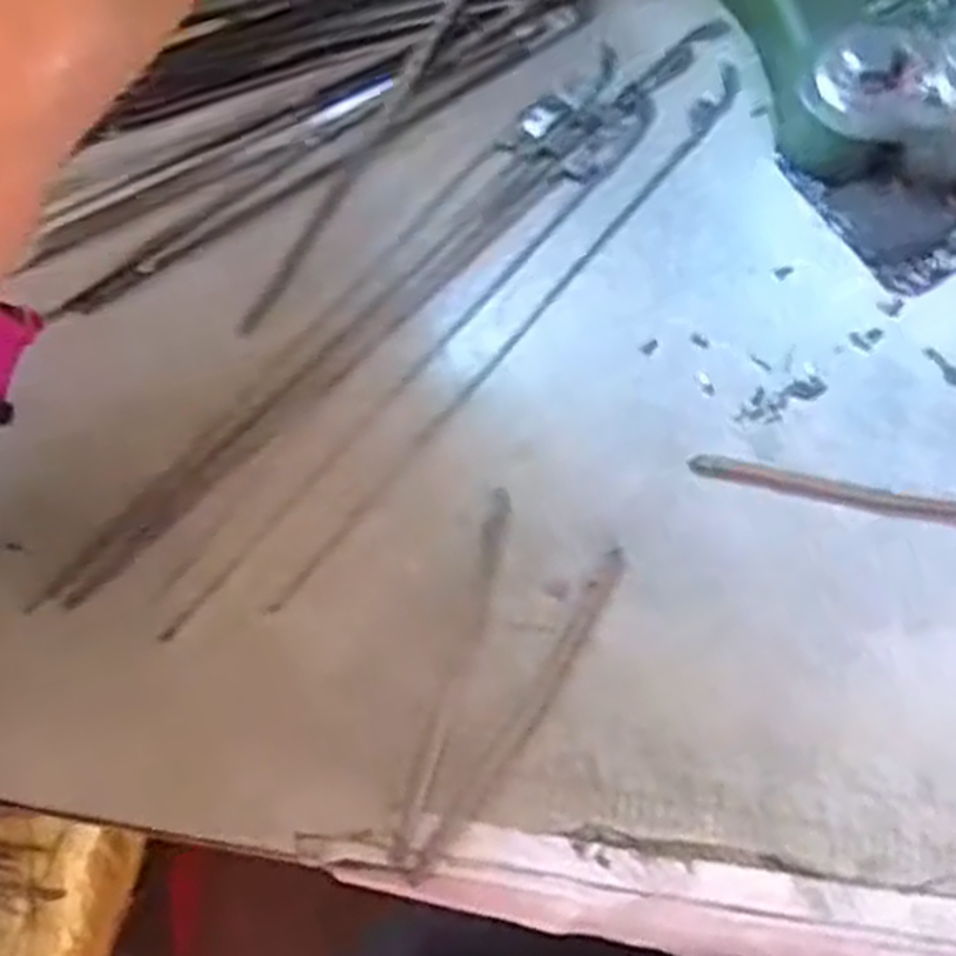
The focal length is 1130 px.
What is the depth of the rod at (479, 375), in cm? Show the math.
Endpoints: (740, 70), (278, 612)
Real size ≈ 19.9 cm
Size in pixels = √((740 − 278)² + (612 − 70)²) = 712 px
Depth = focal length × real size ÷ size in pixels = 1130 × 19.9 ÷ 712 = 31.6 cm
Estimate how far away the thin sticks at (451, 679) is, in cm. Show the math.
Endpoints: (507, 490), (402, 867)
Real size ≈ 10.0 cm
Size in pixels = √((507 − 402)² + (867 − 490)²) = 391 px
Depth = focal length × real size ÷ size in pixels = 1130 × 10.0 ÷ 391 = 28.9 cm
